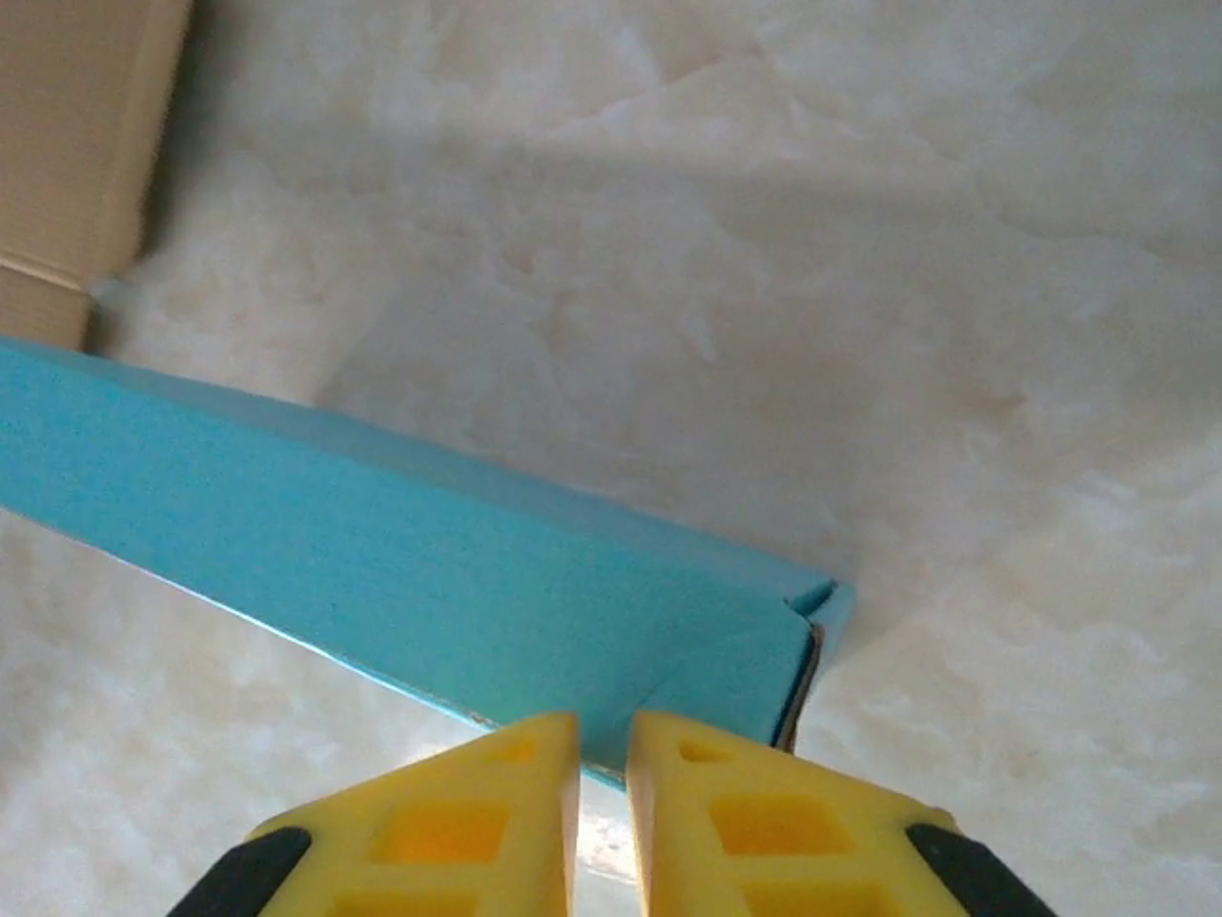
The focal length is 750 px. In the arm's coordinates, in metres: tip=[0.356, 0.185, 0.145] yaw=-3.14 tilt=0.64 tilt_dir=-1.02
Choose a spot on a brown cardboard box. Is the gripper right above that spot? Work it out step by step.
Brown cardboard box: at (86, 65)
Where the gripper would land: (616, 750)
Gap right in the image ≈ -0.292 m
Gap up in the image ≈ 0.232 m
Image right, in the arm's axes = (cos(yaw), sin(yaw)) = (cos(-3.14), sin(-3.14)) = (-1.000, -0.002)
Image up, in the arm's axes = (-sin(yaw), cos(yaw)) = (0.002, -1.000)
Move = gap right × image right + gap up × image up = -0.292 × (-1.000, -0.002) + 0.232 × (0.002, -1.000) = (0.292, -0.231) m
Goal = tip + move = (0.356, 0.185) + (0.292, -0.231) = (0.648, -0.046) m
Distance to move = √(0.292² + (-0.231)²) = 0.372 m
Lined up (within 0.02 m)? 0.372 ≥ 0.02, so no
